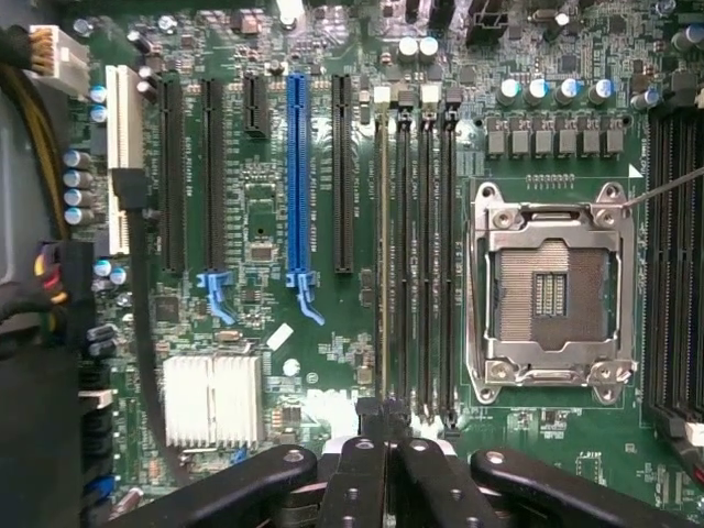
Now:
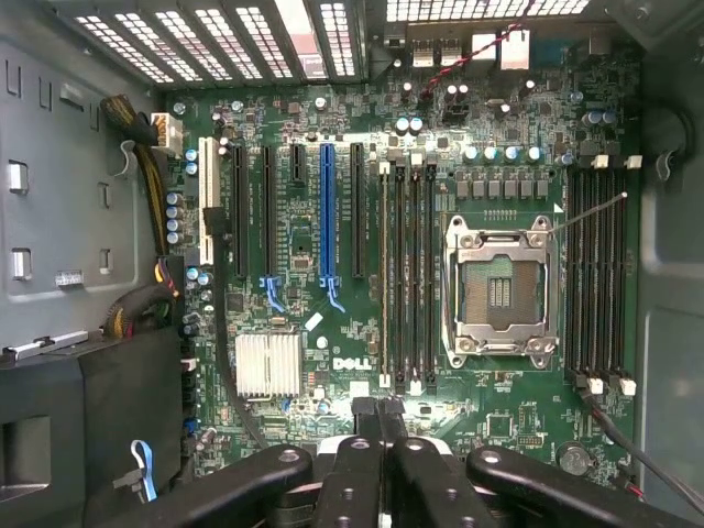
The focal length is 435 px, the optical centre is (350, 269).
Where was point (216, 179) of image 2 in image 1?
[134, 129]
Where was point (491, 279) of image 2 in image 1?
[537, 276]
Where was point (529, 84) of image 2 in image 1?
out of view
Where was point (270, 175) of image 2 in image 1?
[213, 123]
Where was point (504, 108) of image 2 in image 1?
[560, 19]
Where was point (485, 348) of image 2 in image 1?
[529, 375]
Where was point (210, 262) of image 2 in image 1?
[125, 250]
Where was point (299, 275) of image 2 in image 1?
[259, 270]
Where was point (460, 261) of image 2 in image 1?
[492, 248]
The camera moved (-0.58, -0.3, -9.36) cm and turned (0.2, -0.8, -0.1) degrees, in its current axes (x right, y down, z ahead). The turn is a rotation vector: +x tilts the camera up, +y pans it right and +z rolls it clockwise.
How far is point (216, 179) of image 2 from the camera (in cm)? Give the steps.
Match in image 1: (134, 129)
Lens distortion: small
With the camera's turn undone = (134, 129) rotated by (-0.2, 0.8, 0.1) degrees = (142, 131)
Shift in x = 142 - 216 = -74 px
Pixels from centre = 142 - 350 = -208 px
Depth = (focal length × move right - pixels from centre × move ahead) / shift = (435 × (-0.58) - (-208) × (-9.36)) / (-74) = (-252.3 - 1946.88) / (-74) = -2199.18 / (-74) = 29.7 cm
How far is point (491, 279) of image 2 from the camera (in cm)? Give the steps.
Match in image 1: (537, 276)
Lens distortion: small
With the camera's turn undone = (537, 276) rotated by (-0.2, 0.8, 0.1) degrees = (544, 278)
Shift in x = 544 - 491 = 53 px
Pixels from centre = 544 - 350 = 194 px
Depth = (focal length × move right - pixels from centre × move ahead) / shift = (435 × (-0.58) - 194 × (-9.36)) / 53 = (-252.3 - (-1815.84)) / 53 = 1563.54 / 53 = 29.5 cm
